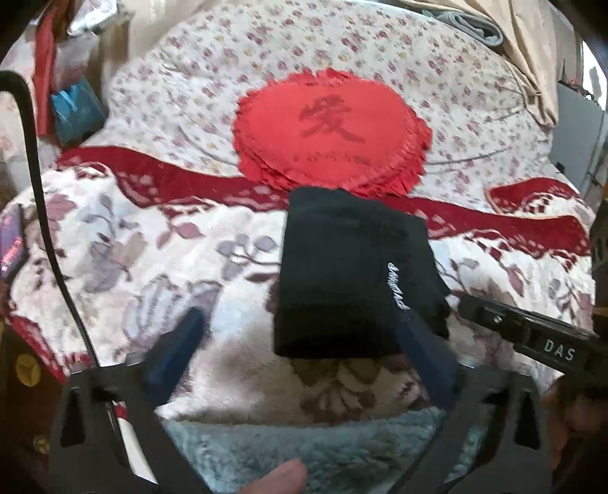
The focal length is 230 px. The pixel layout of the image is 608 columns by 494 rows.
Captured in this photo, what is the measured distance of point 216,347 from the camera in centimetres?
20.7

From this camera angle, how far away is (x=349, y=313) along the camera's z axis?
19.6 centimetres

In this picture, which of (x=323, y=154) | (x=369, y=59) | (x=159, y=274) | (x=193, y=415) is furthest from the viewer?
(x=369, y=59)

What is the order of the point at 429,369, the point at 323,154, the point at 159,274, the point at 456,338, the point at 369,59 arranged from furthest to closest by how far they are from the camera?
the point at 369,59
the point at 323,154
the point at 159,274
the point at 456,338
the point at 429,369

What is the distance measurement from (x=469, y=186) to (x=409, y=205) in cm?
34.5

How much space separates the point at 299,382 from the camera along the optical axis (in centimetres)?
19.4

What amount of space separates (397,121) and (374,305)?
0.41 meters

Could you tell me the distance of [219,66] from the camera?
48.8 centimetres

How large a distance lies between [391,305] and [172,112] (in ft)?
2.26

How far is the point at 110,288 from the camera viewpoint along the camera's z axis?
0.24 m

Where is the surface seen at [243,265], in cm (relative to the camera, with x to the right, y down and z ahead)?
(-6.6, 1.8, 27.2)

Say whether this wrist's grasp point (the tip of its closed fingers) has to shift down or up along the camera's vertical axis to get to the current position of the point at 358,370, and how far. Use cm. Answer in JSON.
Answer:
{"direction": "down", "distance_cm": 8.0}

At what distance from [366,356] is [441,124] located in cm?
63.7

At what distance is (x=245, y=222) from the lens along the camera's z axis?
32.2cm

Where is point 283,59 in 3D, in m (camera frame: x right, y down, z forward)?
(-0.044, -0.508, 0.474)

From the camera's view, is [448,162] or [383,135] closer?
[383,135]

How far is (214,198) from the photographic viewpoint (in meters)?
0.39

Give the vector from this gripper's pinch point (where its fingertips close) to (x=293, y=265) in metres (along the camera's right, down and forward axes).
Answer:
(-0.007, -0.020, 0.096)

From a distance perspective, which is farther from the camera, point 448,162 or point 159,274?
point 448,162

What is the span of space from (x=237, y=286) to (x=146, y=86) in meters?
0.72

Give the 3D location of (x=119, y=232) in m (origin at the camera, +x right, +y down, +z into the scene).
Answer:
(-0.322, -0.031, 0.328)

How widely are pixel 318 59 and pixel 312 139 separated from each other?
0.30 metres

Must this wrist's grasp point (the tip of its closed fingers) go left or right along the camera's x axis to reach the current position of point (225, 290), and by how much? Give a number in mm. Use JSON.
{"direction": "left", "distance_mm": 82}

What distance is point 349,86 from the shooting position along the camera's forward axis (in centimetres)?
42.3

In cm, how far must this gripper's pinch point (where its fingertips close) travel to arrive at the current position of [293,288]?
8.3

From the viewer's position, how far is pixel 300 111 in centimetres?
40.5

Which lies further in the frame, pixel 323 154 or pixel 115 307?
pixel 323 154
